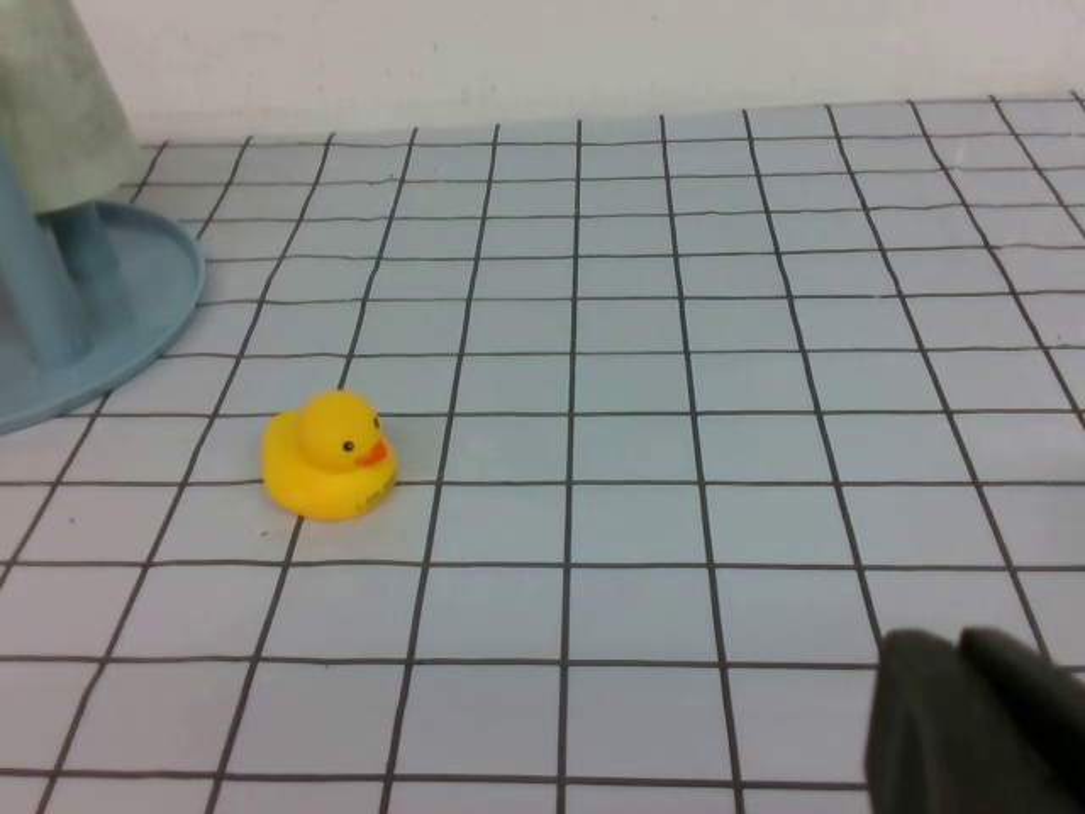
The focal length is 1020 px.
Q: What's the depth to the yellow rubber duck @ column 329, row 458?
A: 0.295 m
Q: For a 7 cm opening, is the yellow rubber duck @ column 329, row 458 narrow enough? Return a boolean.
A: true
